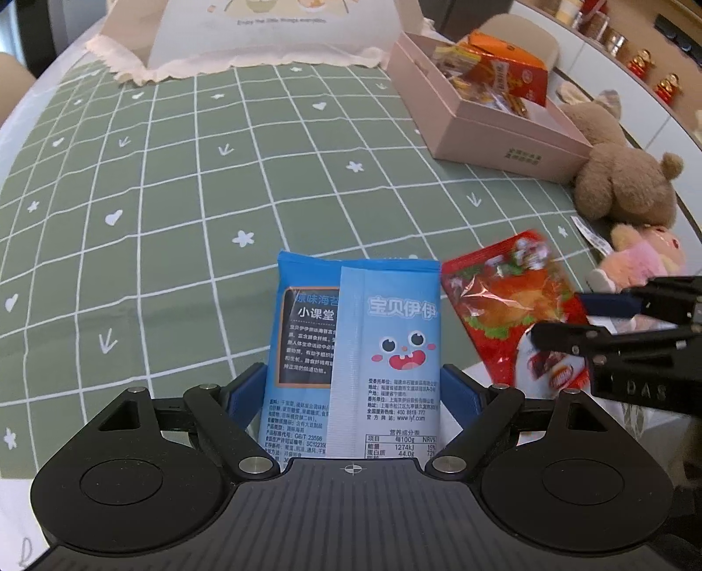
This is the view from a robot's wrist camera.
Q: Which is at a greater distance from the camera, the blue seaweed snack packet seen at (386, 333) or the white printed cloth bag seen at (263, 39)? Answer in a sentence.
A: That's the white printed cloth bag.
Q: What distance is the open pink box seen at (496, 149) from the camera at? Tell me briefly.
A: Maybe 27.5 cm.
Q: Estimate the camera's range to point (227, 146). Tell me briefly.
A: About 24.1 cm from the camera.
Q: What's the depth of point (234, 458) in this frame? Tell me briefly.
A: Approximately 6.2 cm.
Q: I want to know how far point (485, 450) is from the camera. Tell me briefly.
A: Close to 6.4 cm.
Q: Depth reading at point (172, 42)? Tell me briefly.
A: Roughly 27.8 cm from the viewpoint.
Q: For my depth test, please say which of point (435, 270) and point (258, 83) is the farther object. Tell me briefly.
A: Looks like point (258, 83).
